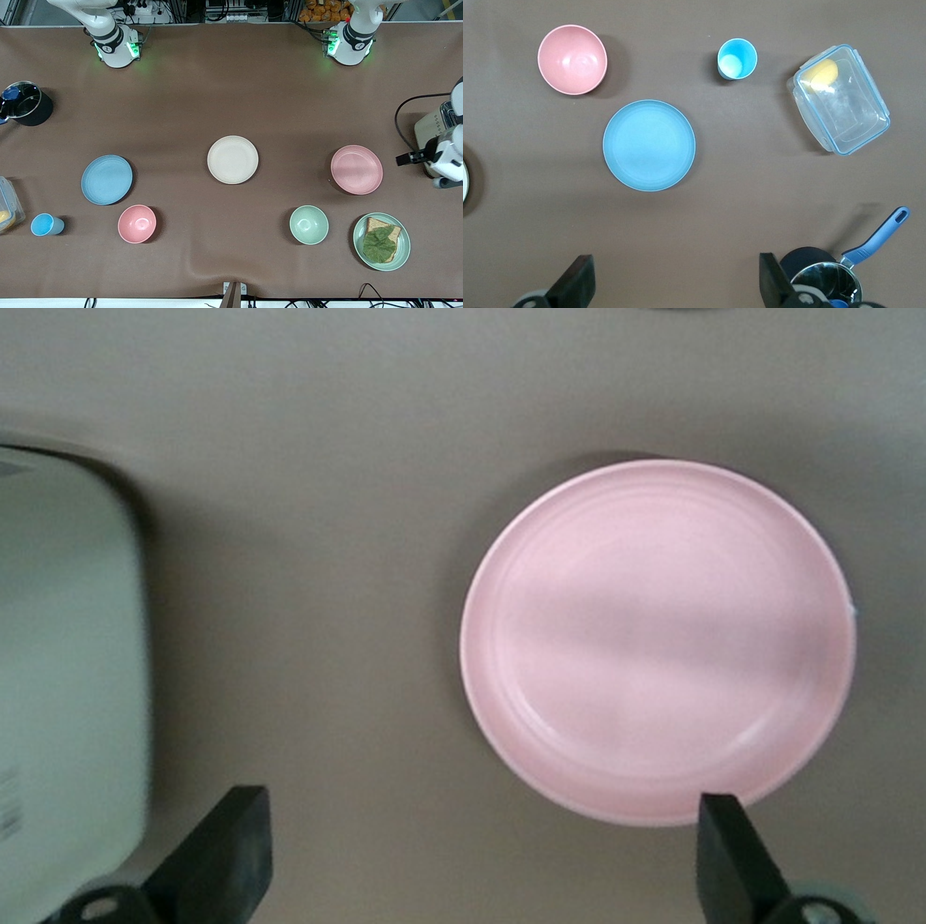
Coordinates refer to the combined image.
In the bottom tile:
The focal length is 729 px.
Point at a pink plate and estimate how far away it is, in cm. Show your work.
Position in the image: (656, 640)
Edges: (459, 643), (855, 643)
Span in the image = 855 - 459 = 396 px
Physical span ~ 20.4 cm
Distance from the camera = focal length * physical span / span in the image = 729 * 20.4 / 396 = 37.6 cm
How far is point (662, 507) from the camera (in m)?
0.373
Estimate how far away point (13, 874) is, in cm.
31.1
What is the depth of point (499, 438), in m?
0.372
